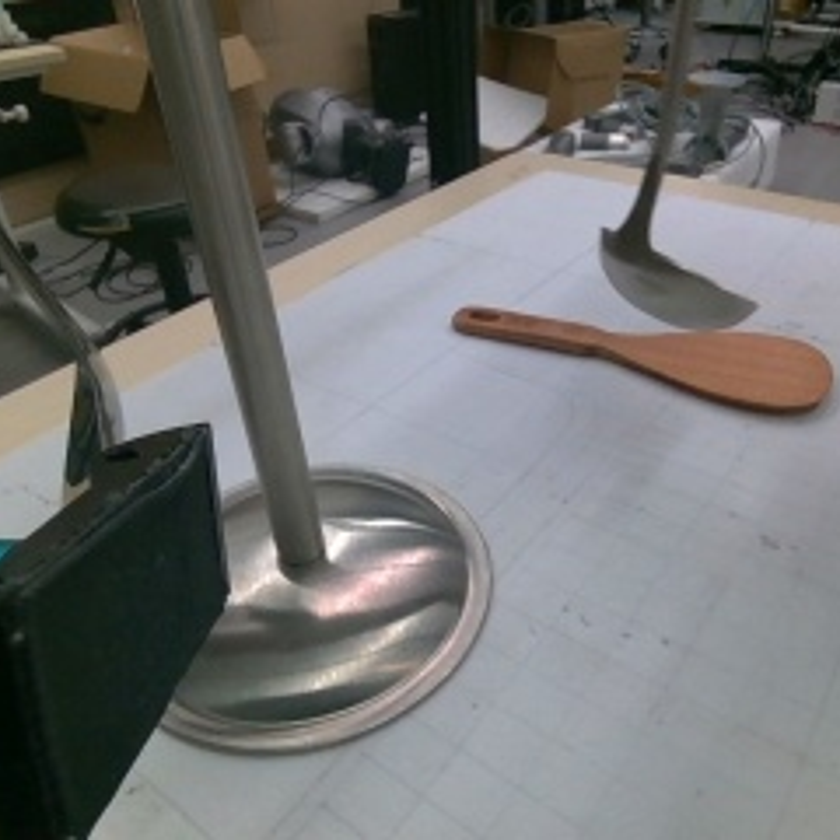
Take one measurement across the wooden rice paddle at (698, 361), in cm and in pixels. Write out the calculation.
Actual span ≈ 22.0 cm
Endpoints: (453, 321), (832, 384)
Span in the image = √((832 - 453)² + (384 - 321)²) = 384 px
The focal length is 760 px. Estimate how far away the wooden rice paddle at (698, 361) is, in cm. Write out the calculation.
Depth = focal length × actual span / span in the image = 760 × 22.0 / 384 = 43.5 cm
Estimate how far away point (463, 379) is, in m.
0.431
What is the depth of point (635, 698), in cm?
26.4
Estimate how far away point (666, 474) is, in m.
0.361
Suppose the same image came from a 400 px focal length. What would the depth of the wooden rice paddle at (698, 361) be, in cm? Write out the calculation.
Depth = focal length × actual span / span in the image = 400 × 22.0 / 384 = 22.9 cm
